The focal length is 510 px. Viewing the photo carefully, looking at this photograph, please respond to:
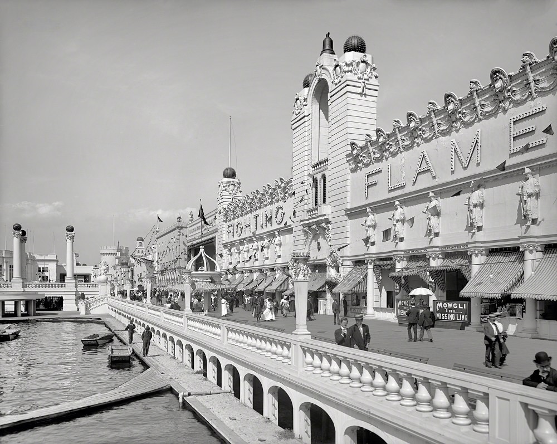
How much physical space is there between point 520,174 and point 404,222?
8.01 metres

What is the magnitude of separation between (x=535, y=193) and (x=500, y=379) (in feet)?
49.3

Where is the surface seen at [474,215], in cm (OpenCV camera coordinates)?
(884, -28, 2280)

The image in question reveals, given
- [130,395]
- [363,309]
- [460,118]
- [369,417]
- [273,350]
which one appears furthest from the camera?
[363,309]

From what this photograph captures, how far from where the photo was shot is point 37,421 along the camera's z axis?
13672 mm

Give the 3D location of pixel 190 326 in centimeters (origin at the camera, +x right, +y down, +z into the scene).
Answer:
(-394, 471, 2275)

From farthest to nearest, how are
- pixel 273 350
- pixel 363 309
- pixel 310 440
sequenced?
pixel 363 309 > pixel 273 350 > pixel 310 440

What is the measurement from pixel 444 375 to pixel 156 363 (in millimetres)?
18712

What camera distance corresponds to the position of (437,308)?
24.6m

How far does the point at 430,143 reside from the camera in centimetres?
2612

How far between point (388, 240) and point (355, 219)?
4174 mm

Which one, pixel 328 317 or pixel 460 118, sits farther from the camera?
pixel 328 317

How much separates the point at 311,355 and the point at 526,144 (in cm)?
1430

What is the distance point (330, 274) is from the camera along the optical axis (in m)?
34.9

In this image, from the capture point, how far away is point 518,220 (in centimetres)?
2088

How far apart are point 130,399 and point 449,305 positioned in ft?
49.4

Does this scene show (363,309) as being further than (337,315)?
Yes

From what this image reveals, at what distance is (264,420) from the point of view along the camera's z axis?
1269cm

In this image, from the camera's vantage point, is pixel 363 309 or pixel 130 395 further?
pixel 363 309

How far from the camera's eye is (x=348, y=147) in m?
33.8

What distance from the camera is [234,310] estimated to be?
46.2 m

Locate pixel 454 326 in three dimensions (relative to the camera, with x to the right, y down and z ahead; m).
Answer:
(8.19, 4.85, 23.59)

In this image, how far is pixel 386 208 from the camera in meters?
29.9
